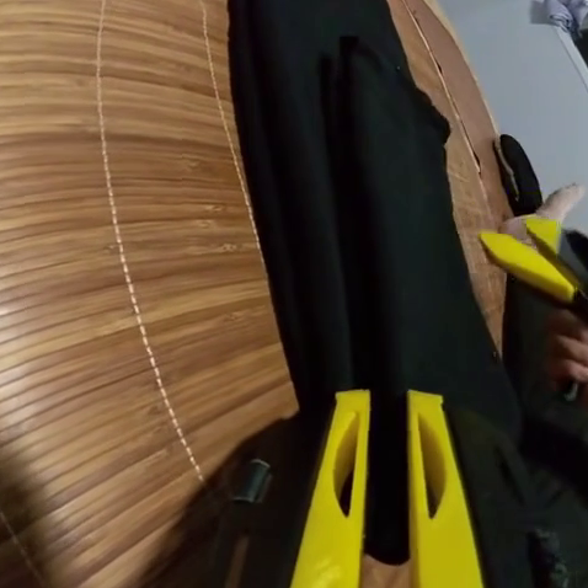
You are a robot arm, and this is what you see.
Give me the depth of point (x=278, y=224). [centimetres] The camera sees point (x=278, y=224) at a depth of 21.1 cm.
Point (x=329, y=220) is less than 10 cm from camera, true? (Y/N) N
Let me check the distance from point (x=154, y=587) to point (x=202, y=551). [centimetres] The straight-line distance between point (x=154, y=587) and point (x=202, y=551) is 2.8 cm.
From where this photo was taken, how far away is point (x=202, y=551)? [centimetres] The camera is separated from point (x=202, y=551) by 12.4 cm.
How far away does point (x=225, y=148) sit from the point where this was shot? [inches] Seen from the camera, point (x=225, y=148) lies at a depth of 8.6 in.
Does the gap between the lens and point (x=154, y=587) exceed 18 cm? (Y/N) N
